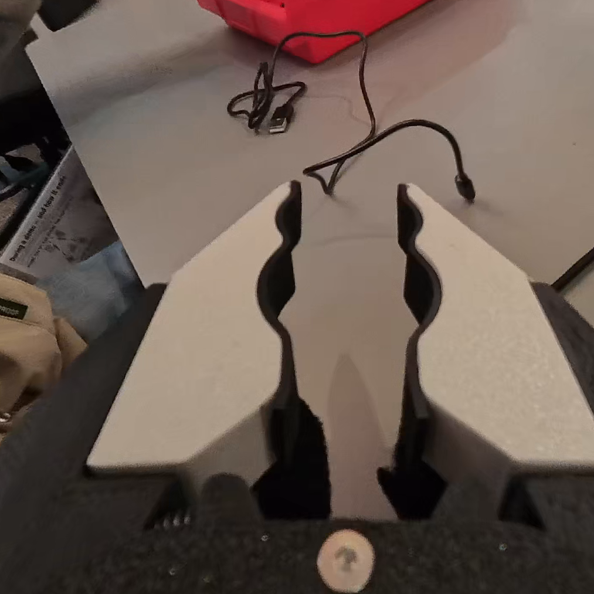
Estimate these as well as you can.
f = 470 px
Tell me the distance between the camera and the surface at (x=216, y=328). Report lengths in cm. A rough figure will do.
9
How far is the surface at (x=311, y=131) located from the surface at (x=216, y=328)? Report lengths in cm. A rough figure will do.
29
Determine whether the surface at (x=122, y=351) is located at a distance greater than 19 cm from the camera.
nope
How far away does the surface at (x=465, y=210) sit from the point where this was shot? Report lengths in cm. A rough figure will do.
25
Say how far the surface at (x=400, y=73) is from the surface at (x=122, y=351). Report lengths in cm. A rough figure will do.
35
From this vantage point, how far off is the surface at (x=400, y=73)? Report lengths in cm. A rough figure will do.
36
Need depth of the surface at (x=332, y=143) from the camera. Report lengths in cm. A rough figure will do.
33
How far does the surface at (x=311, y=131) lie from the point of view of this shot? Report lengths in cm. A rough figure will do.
34
